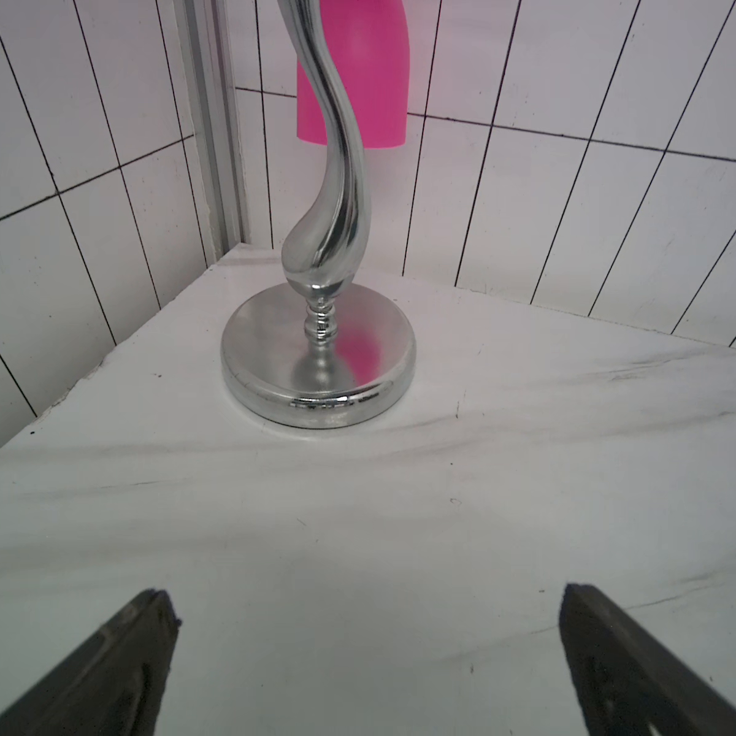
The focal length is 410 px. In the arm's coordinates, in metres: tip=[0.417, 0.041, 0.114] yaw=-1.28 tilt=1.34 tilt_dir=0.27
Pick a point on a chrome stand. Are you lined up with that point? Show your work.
Chrome stand: pixel (319, 366)
Going straight down, the gripper lands at: (328, 721)
Error right in the image ≈ -0.013 m
Error up in the image ≈ 0.176 m
Image right, in the arm's axes = (cos(yaw), sin(yaw)) = (cos(-1.28), sin(-1.28)) = (0.287, -0.958)
Image up, in the arm's axes = (-sin(yaw), cos(yaw)) = (0.958, 0.287)
Move = error right × image right + error up × image up = -0.013 × (0.287, -0.958) + 0.176 × (0.958, 0.287) = (0.165, 0.063) m
New position = tip + move = (0.417, 0.041) + (0.165, 0.063) = (0.582, 0.104) m
Distance to move = √(0.165² + 0.063²) = 0.177 m
Lined up (within 0.02 m)? 0.177 ≥ 0.02, so no
